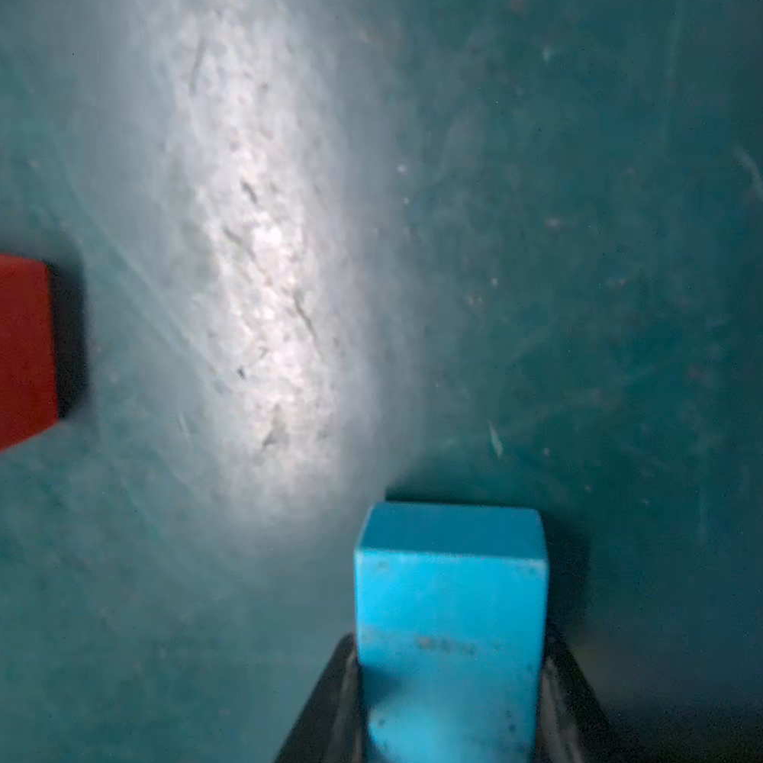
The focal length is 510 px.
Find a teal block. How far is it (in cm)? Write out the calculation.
Position in the image: (450, 565)
Opposite edges: (363, 683), (537, 683)
Apparent size = 537 - 363 = 174 px
True size: about 2.8 cm
Distance = focal length * true size / apparent size = 510 * 2.8 / 174 = 8.2 cm
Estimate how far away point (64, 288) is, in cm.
9.2
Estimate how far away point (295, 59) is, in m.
0.08
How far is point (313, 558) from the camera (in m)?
0.10
